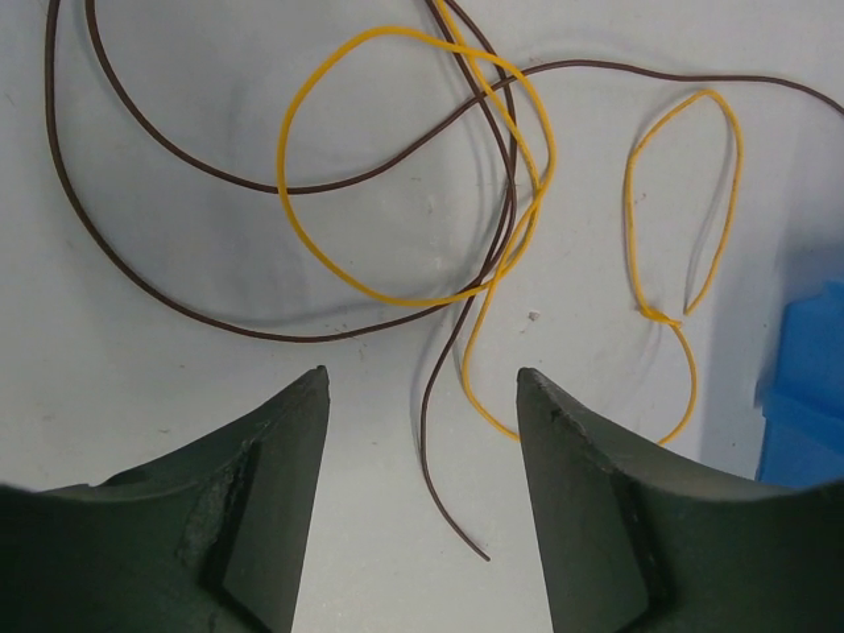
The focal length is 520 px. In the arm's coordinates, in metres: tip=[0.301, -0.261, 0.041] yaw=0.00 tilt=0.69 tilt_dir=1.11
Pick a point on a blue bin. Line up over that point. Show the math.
Blue bin: pixel (805, 401)
Where the gripper would land: (390, 350)
Gap right in the picture ≈ 0.188 m
Gap up in the picture ≈ -0.043 m
Picture right, in the arm's axes = (cos(yaw), sin(yaw)) = (cos(0.00), sin(0.00)) = (1.000, 0.000)
Picture up, in the arm's axes = (-sin(yaw), cos(yaw)) = (0.000, 1.000)
Move = gap right × picture right + gap up × picture up = 0.188 × (1.000, 0.000) + (-0.043) × (0.000, 1.000) = (0.188, -0.043) m
New position = tip + move = (0.301, -0.261) + (0.188, -0.043) = (0.489, -0.304) m
Distance to move = √(0.188² + (-0.043)²) = 0.193 m
Lined up to begin with (within 0.02 m)? 0.193 ≥ 0.02, so no
